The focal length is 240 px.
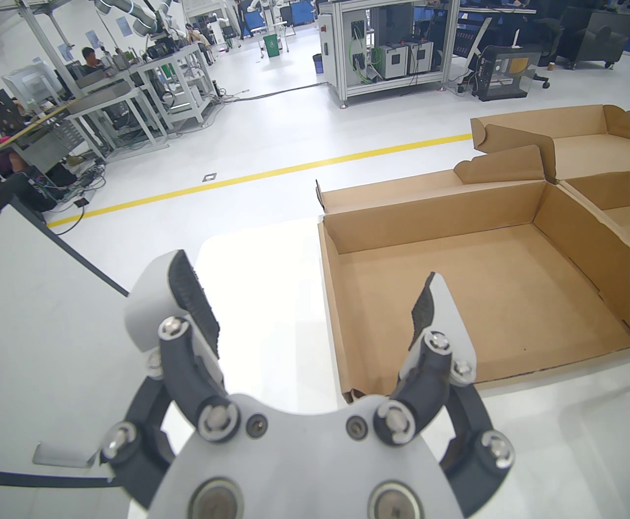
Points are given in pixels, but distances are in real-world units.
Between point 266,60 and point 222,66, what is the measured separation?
1.028 meters

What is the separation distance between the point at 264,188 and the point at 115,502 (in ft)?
5.853

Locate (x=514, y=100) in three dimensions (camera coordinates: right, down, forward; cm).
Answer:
(203.2, -159.7, 212.1)

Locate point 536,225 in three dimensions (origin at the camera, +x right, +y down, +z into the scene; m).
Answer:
(0.333, -0.053, 0.323)

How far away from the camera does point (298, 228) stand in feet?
1.390

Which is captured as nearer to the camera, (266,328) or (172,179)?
(266,328)

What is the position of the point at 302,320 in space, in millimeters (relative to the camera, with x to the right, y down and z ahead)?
(-5, 75, 305)

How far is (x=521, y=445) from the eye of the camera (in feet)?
0.603

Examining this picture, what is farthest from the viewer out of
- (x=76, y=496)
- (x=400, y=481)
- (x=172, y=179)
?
(x=172, y=179)

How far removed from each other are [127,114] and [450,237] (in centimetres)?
449.9

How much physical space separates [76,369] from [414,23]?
14.283 ft

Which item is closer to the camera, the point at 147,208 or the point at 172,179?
the point at 147,208

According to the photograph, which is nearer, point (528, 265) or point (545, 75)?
point (528, 265)

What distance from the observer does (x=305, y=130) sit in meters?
2.404

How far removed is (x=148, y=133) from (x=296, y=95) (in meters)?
2.010

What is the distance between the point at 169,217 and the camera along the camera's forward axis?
6.038 ft

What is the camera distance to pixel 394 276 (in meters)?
0.315

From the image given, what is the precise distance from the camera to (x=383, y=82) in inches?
96.66

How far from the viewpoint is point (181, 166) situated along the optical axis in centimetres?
242.0

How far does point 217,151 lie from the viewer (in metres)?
2.493

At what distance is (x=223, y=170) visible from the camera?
217.8 cm

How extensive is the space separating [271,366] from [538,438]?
0.262 meters

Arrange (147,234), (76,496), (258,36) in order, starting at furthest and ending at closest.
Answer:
(258,36) → (147,234) → (76,496)
